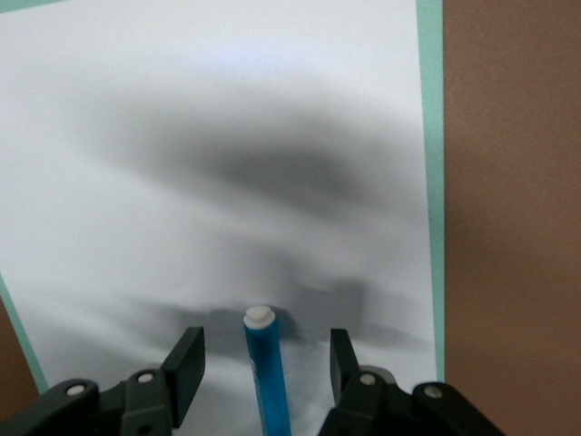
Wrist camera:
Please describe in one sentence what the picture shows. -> A blue marker with a white end is positioned between the black jaws of a gripper, above a white sheet with green edging on a brown surface.
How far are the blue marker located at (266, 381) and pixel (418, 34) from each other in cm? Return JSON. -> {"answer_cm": 16.9}
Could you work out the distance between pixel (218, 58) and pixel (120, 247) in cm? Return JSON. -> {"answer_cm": 9.9}
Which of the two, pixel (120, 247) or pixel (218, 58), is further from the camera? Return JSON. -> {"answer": "pixel (120, 247)"}
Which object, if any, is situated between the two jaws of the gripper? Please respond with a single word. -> Marker
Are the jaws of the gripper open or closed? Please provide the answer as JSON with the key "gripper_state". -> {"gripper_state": "open"}
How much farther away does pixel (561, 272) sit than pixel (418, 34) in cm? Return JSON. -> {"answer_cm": 2.9}
